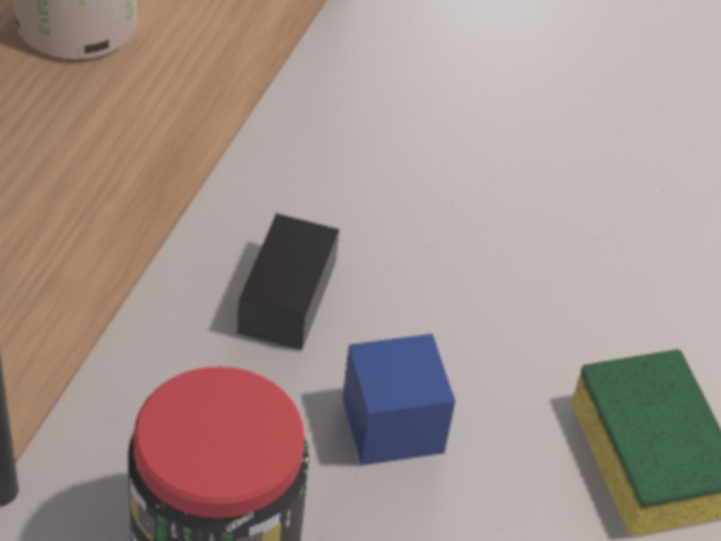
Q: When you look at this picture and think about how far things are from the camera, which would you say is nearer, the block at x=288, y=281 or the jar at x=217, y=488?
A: jar
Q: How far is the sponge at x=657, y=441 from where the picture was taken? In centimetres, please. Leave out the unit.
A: 83.3
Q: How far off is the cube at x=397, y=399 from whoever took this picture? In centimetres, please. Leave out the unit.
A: 82.1
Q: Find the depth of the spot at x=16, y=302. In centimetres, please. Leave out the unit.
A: 89.7
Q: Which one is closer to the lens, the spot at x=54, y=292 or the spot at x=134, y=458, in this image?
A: spot at x=134, y=458
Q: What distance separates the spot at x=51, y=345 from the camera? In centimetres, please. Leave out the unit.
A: 87.9
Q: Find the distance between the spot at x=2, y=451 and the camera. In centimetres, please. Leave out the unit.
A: 78.2
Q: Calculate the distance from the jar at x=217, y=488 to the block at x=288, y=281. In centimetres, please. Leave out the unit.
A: 19.7
